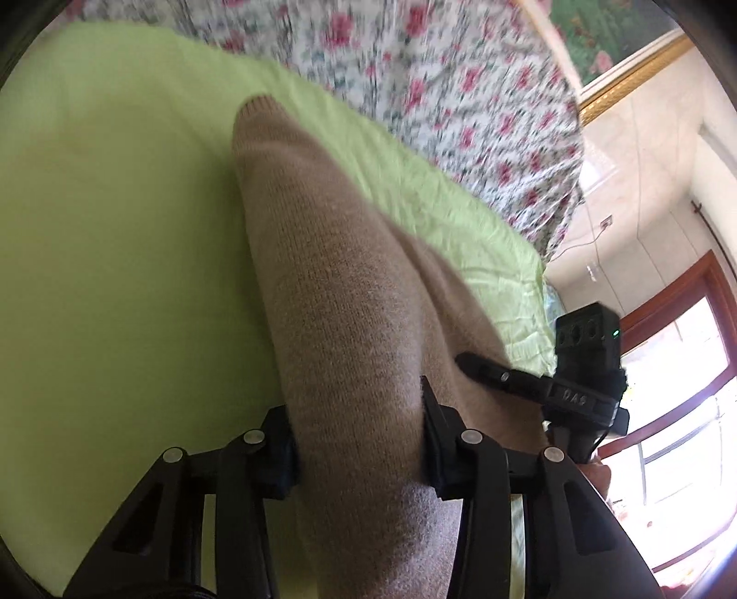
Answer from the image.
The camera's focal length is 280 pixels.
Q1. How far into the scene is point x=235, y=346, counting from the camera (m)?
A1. 0.145 m

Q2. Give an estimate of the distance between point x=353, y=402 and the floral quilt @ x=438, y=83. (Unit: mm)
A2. 439 mm

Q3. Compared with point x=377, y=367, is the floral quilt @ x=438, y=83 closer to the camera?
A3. no

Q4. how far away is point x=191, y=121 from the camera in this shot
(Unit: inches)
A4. 7.5 in

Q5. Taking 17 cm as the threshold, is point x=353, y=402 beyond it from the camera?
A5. no

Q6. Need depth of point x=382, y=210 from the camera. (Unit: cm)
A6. 31.9 cm

